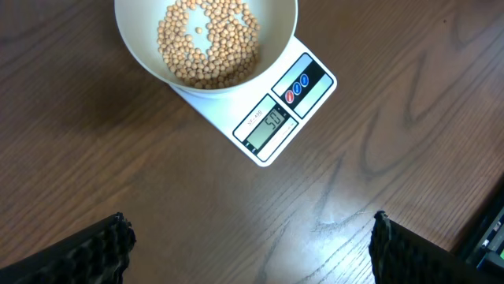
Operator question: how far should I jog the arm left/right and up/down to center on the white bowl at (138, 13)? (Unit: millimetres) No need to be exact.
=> left by 113 mm / up by 77 mm
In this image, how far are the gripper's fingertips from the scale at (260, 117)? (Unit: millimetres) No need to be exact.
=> 228 mm
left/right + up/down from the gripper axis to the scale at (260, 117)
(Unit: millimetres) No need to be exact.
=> right by 8 mm / down by 38 mm
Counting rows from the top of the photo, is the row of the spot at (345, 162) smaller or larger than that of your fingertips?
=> smaller
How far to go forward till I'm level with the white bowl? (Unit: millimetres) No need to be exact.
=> 210 mm
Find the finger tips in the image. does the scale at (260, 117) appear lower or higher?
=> higher
